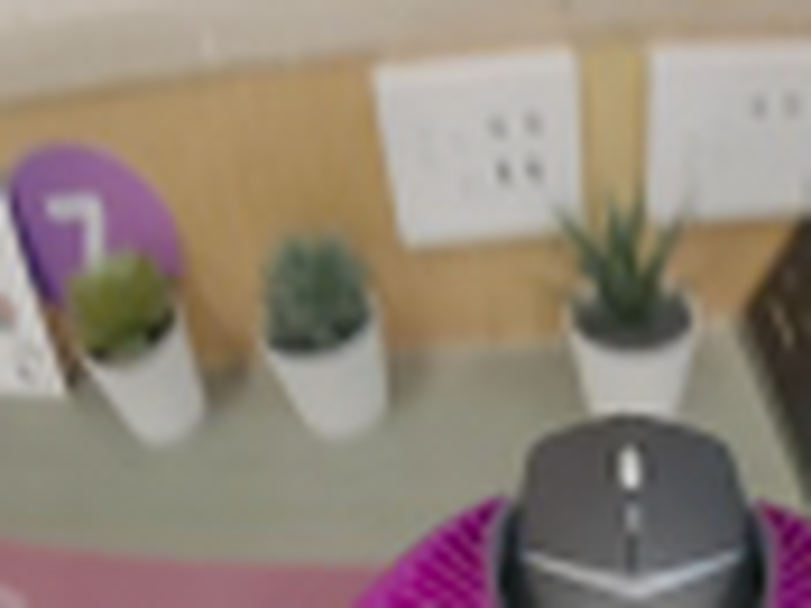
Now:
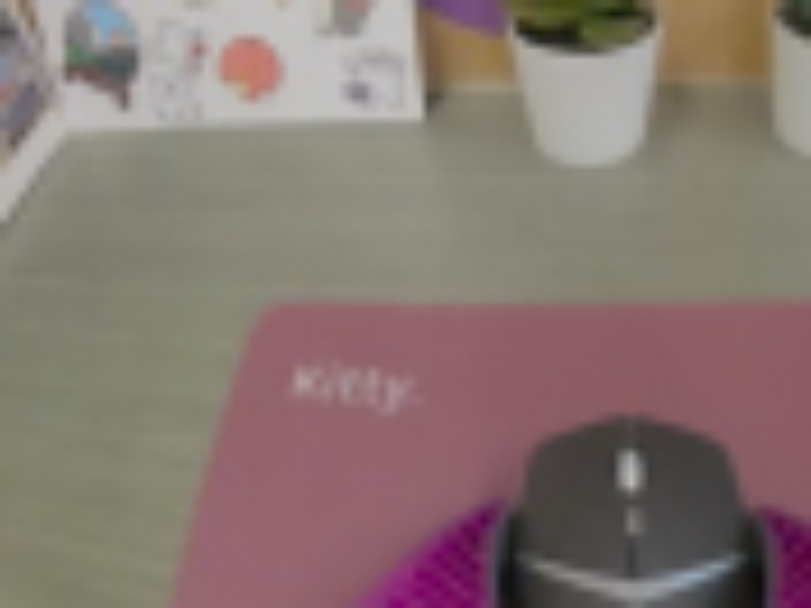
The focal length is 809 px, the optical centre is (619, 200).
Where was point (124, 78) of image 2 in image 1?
out of view
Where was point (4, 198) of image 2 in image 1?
out of view
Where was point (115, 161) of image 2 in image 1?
out of view
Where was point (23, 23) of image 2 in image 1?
out of view
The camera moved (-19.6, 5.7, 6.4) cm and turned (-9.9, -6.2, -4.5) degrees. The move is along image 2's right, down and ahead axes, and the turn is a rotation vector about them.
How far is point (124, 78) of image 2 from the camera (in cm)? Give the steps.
Same point in image 1: out of view, so can't triangulate
Depth by eye ≈ 35.2 cm
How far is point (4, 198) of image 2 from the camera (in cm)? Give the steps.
Same point in image 1: out of view, so can't triangulate
Depth by eye ≈ 31.5 cm
